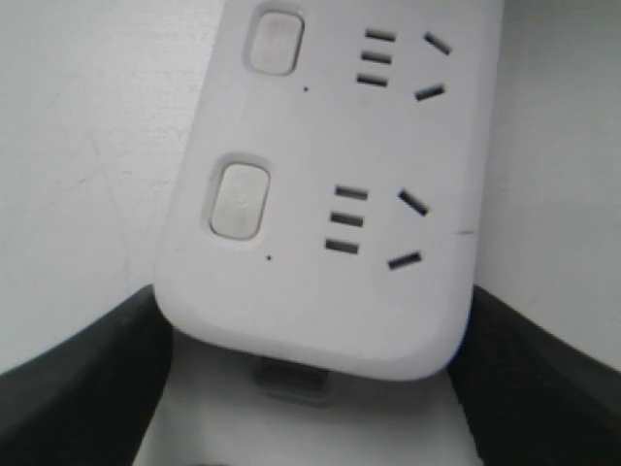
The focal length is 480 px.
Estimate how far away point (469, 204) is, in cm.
9.6
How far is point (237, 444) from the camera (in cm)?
12.5
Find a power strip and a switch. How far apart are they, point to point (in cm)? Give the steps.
Power strip: pixel (320, 237), depth ≈ 9.3 cm
Switch: pixel (243, 191), depth ≈ 9.7 cm
Difference in the image plane ≈ 1.8 cm
Depth difference = 9.7 − 9.3 = 0.4 cm
Straight-line distance = √(difference in the image plane² + depth difference²) = √(1.8² + 0.4²) = 1.8 cm
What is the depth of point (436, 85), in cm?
10.3
